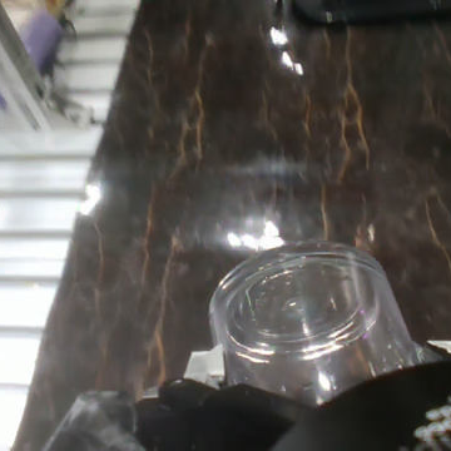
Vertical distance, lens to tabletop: 384mm
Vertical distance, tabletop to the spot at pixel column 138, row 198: 0mm
